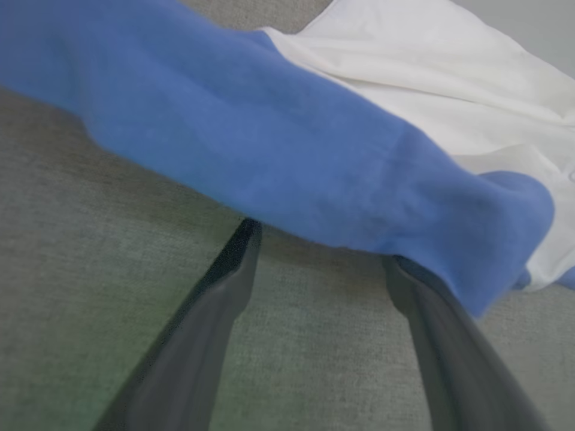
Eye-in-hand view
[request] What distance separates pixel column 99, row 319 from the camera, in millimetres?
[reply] 92
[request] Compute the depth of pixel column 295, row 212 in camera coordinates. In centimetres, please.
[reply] 9
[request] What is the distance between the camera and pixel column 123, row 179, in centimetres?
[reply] 11
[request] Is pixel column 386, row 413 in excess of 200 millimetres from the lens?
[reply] no
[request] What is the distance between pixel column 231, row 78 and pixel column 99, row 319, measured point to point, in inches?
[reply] 3
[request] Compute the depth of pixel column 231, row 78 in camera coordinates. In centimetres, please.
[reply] 8
